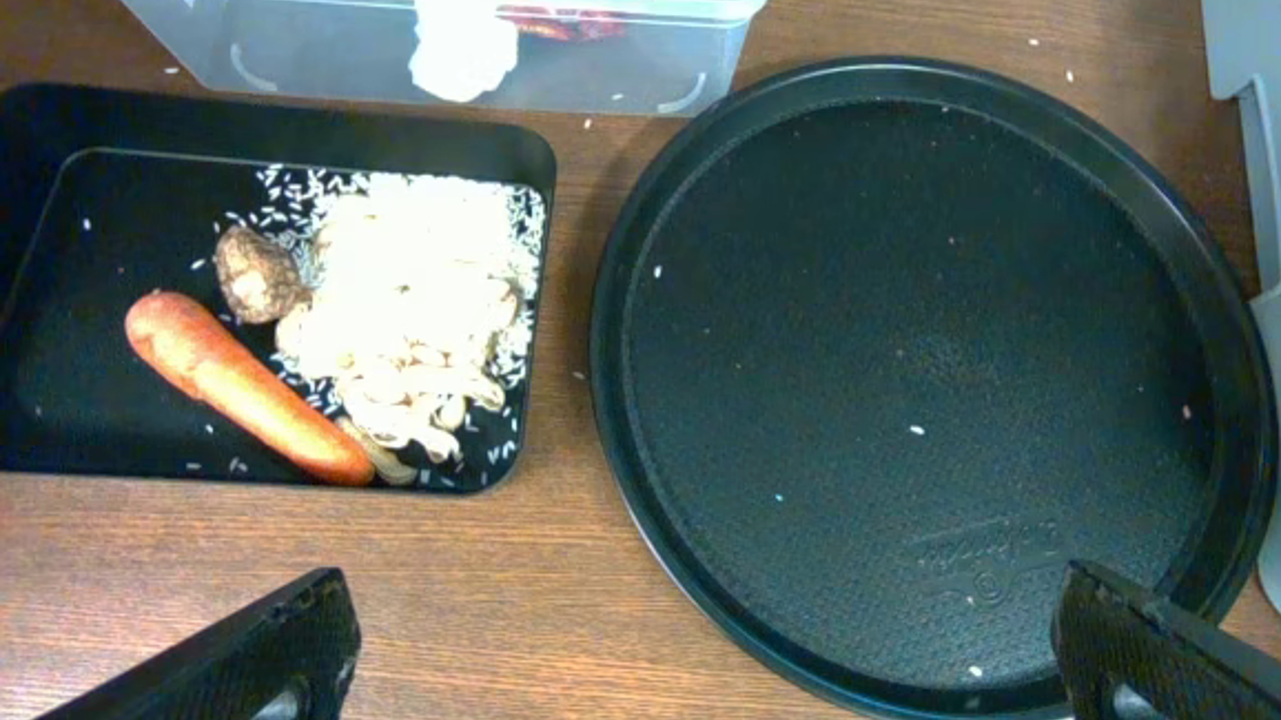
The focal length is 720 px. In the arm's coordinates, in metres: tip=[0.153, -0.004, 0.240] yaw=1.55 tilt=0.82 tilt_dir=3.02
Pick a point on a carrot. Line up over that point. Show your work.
Carrot: pixel (180, 337)
Where the gripper would land: (648, 610)
Error right in the image ≈ -0.210 m
Error up in the image ≈ 0.112 m
Image right, in the arm's axes = (cos(yaw), sin(yaw)) = (cos(1.55), sin(1.55)) = (0.021, 1.000)
Image up, in the arm's axes = (-sin(yaw), cos(yaw)) = (-1.000, 0.021)
Move = error right × image right + error up × image up = -0.210 × (0.021, 1.000) + 0.112 × (-1.000, 0.021) = (-0.116, -0.208) m
Goal = tip + move = (0.153, -0.004) + (-0.116, -0.208) = (0.037, -0.212) m
Distance to move = √((-0.116)² + (-0.208)²) = 0.238 m
Lined up already (within 0.02 m)? 0.238 ≥ 0.02, so no
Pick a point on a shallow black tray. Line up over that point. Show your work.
Shallow black tray: pixel (934, 379)
Where the gripper would land: (648, 610)
Error right in the image ≈ 0.148 m
Error up in the image ≈ 0.116 m
Image right, in the arm's axes = (cos(yaw), sin(yaw)) = (cos(1.55), sin(1.55)) = (0.021, 1.000)
Image up, in the arm's axes = (-sin(yaw), cos(yaw)) = (-1.000, 0.021)
Move = error right × image right + error up × image up = 0.148 × (0.021, 1.000) + 0.116 × (-1.000, 0.021) = (-0.113, 0.150) m
Goal = tip + move = (0.153, -0.004) + (-0.113, 0.150) = (0.040, 0.146) m
Distance to move = √((-0.113)² + 0.150²) = 0.188 m
Lined up already (within 0.02 m)? 0.188 ≥ 0.02, so no
